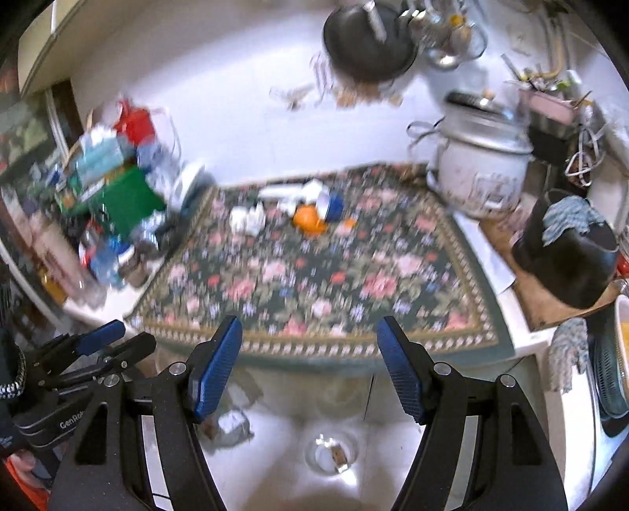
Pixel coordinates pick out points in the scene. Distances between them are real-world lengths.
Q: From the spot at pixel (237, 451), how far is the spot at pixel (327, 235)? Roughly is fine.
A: ~1014 millimetres
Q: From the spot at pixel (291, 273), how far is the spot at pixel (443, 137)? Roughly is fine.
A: ~464 millimetres
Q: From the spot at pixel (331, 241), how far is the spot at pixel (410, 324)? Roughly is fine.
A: ~249 millimetres
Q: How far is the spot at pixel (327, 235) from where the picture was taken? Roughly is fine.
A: ~534 millimetres
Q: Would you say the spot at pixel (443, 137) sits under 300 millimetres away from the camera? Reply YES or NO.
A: NO
